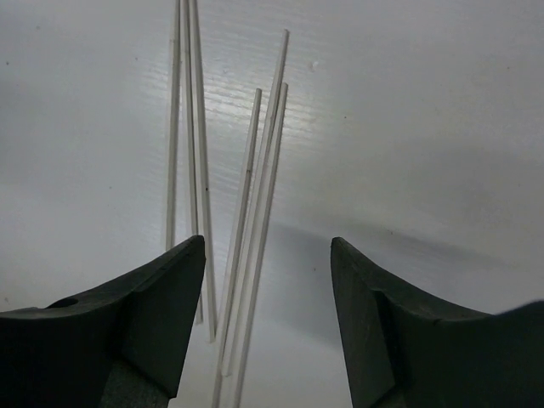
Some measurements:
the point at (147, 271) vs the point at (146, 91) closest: the point at (147, 271)
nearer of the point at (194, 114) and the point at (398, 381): the point at (398, 381)
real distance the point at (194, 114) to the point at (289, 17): 3 inches
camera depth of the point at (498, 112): 7 inches
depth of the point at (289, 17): 8 inches
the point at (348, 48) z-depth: 7 inches
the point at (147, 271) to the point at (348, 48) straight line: 6 inches
